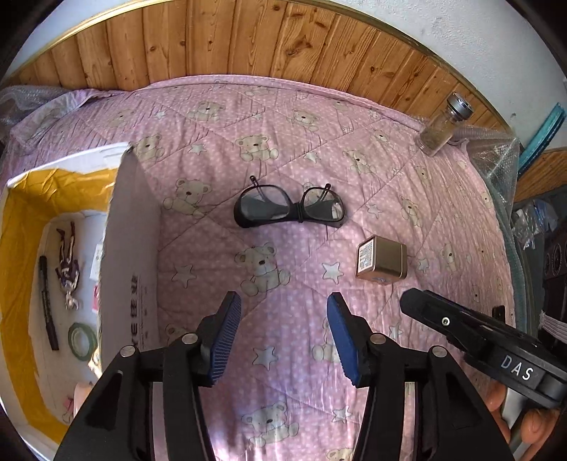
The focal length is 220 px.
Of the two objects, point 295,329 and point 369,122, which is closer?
point 295,329

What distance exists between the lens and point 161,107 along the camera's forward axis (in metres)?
0.31

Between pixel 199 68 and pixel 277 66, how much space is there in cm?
16.9

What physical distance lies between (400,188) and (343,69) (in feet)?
0.96

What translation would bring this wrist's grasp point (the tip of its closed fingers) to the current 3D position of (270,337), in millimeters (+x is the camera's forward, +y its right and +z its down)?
(91, -14, 71)

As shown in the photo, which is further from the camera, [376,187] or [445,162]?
[445,162]

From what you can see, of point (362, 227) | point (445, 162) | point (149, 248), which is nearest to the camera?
point (149, 248)

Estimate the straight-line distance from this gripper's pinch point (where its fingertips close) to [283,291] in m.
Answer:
0.12

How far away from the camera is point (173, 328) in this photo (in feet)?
0.66

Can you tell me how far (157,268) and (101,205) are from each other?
115 millimetres

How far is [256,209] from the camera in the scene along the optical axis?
26.6 centimetres

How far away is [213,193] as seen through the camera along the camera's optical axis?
271mm

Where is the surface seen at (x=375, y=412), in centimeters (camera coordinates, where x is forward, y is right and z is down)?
(4.3, 2.6, 4.8)

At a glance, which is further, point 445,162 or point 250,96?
point 445,162

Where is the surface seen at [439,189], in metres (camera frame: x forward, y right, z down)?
(0.395, 0.356, -0.117)

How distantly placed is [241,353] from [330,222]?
196mm

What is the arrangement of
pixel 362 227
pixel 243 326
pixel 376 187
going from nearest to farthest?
pixel 243 326 < pixel 362 227 < pixel 376 187

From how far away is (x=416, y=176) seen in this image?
1.245 feet

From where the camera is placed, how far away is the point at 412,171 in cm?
38.3

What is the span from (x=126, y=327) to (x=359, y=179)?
0.36 m

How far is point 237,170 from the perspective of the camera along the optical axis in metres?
0.29

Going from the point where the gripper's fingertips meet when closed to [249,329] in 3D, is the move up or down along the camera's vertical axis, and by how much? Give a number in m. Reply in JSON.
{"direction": "down", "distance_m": 0.062}

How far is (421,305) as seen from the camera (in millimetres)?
119

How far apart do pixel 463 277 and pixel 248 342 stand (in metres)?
0.41

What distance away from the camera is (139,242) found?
0.16 m

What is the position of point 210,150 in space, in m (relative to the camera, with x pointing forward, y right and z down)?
(0.295, -0.110, -0.135)

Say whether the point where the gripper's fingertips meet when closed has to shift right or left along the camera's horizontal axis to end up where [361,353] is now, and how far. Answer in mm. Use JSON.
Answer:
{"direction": "right", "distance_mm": 30}
